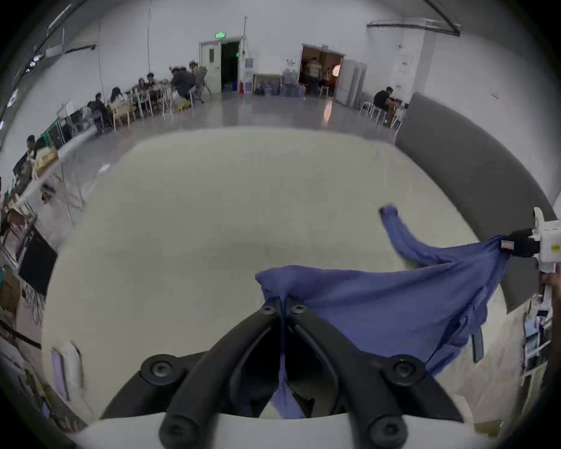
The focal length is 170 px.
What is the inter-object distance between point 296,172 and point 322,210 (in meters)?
0.34

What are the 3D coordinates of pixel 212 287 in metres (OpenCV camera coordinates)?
(-0.179, 0.166, 0.415)

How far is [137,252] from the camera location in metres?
0.51

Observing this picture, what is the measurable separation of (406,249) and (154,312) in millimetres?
778

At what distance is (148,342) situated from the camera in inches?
11.09

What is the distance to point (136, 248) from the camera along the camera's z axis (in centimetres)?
51.6

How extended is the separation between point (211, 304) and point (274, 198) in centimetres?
46.8

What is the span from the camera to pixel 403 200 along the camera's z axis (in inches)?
26.31

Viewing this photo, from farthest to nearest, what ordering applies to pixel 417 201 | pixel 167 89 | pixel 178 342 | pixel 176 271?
pixel 167 89 → pixel 417 201 → pixel 176 271 → pixel 178 342

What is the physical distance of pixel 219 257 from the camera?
490 mm

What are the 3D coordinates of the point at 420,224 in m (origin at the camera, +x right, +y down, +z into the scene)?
(0.561, 0.002, 0.546)

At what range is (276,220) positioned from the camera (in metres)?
0.60

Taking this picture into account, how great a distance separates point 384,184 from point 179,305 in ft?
3.24

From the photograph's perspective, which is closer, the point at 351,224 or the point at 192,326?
the point at 192,326

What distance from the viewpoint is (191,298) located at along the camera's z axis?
1.269 ft

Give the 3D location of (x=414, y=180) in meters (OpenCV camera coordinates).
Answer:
(0.815, -0.265, 0.821)

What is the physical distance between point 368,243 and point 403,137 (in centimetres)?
115.3

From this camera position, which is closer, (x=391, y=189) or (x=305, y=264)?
(x=305, y=264)

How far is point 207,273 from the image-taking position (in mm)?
446

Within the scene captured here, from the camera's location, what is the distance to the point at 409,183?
0.80 meters

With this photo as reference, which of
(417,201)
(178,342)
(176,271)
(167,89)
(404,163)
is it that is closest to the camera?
(178,342)

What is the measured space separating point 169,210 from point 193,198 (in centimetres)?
12.8

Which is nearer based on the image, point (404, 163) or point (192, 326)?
point (192, 326)
